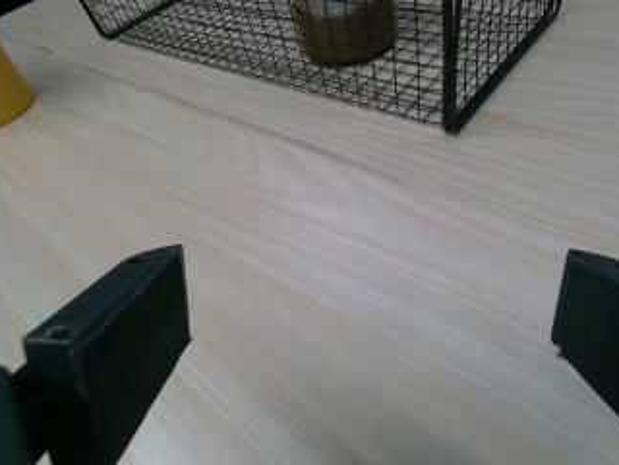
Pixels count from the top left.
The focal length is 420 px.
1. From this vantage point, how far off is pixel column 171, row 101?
About 0.308 meters.
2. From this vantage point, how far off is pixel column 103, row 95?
About 0.339 meters.
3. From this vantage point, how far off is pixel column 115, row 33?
About 0.416 meters.
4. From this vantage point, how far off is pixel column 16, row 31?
About 0.498 meters.
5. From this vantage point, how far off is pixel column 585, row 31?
About 0.253 meters.
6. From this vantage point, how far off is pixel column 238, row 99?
About 0.288 meters.
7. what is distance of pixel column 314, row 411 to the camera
About 0.143 meters.
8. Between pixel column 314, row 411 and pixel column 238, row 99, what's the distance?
About 0.216 meters.
